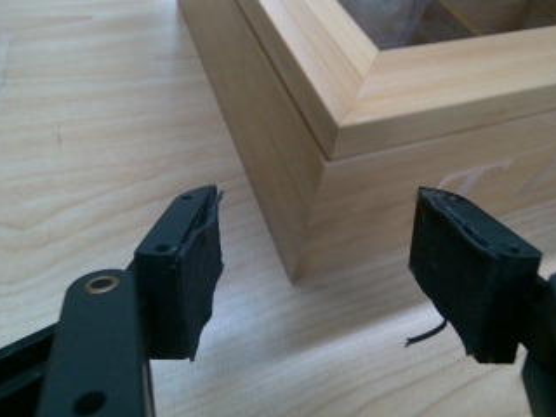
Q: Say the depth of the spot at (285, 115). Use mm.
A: 116 millimetres.
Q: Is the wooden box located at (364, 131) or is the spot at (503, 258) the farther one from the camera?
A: The wooden box located at (364, 131).
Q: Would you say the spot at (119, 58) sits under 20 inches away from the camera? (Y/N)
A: Y.
